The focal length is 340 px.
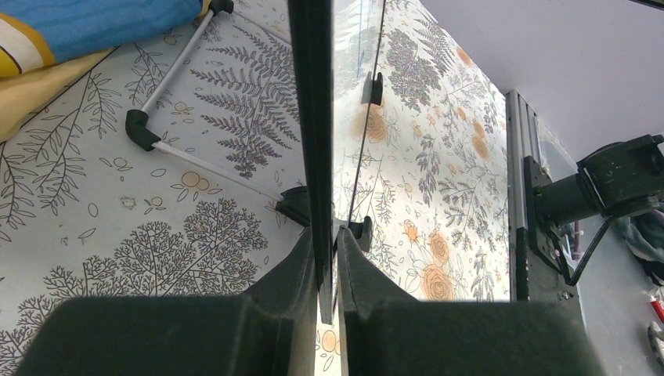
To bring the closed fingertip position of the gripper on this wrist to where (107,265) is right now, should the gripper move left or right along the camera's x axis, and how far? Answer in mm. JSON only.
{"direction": "left", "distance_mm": 106}

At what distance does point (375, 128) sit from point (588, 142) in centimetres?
64.7

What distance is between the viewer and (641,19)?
55.9 cm

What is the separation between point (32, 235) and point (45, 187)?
24 mm

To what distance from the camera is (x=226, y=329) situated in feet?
0.105

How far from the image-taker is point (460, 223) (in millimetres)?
362

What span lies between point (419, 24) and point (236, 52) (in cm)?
37.5

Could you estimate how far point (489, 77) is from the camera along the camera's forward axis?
27.40 inches

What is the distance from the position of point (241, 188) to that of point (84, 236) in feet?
0.290

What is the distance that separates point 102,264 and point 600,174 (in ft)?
1.692

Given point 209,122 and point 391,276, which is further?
point 391,276

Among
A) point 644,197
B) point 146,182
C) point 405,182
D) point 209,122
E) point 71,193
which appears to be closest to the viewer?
point 71,193

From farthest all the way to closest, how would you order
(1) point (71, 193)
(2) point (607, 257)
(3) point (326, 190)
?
(2) point (607, 257)
(1) point (71, 193)
(3) point (326, 190)

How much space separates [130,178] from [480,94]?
1.816 feet

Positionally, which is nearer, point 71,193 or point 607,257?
point 71,193

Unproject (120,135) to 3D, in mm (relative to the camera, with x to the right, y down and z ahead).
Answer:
(-120, -32, 189)

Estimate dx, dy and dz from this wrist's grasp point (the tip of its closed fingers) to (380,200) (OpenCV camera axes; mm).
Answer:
(44, -11, 150)

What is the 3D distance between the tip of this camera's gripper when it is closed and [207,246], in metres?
0.083

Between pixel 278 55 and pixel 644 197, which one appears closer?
pixel 278 55

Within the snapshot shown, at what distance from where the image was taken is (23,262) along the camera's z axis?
142 mm

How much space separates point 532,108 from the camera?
0.719 metres

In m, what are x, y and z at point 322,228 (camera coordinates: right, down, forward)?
(-0.003, 0.009, 0.087)

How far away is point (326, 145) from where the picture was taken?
0.207ft

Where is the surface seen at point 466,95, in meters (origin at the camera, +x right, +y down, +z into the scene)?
(0.209, -0.152, 0.528)

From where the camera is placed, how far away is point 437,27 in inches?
22.81

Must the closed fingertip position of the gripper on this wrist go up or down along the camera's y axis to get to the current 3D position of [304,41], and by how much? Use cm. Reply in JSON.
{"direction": "up", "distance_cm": 4.0}

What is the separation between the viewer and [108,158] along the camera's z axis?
0.588ft
